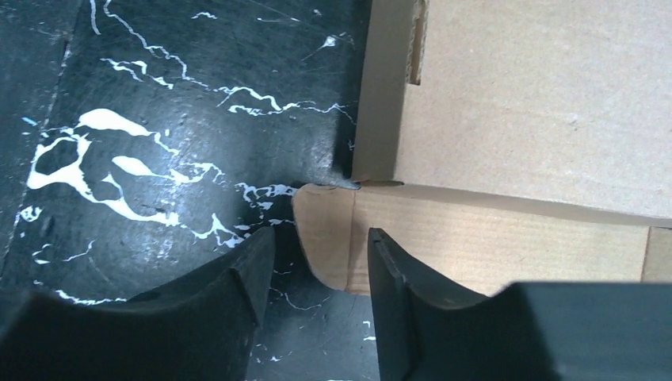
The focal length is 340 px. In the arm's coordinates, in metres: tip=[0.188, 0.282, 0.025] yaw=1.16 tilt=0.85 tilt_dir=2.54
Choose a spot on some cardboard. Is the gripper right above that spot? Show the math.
Cardboard: at (528, 127)
Going straight down, the gripper lands at: (315, 231)
Error right in the image ~ 0.065 m
Error up in the image ~ 0.040 m
Image right, in the arm's axes = (cos(yaw), sin(yaw)) = (cos(1.16), sin(1.16)) = (0.399, 0.917)
Image up, in the arm's axes = (-sin(yaw), cos(yaw)) = (-0.917, 0.399)
Move = error right * image right + error up * image up = 0.065 * (0.399, 0.917) + 0.040 * (-0.917, 0.399) = (-0.011, 0.076) m
New position = tip + move = (0.188, 0.282) + (-0.011, 0.076) = (0.177, 0.358) m
Length of the move = sqrt((-0.011)**2 + 0.076**2) = 0.077 m
Lined up (within 0.02 m)? 0.077 >= 0.02, so no
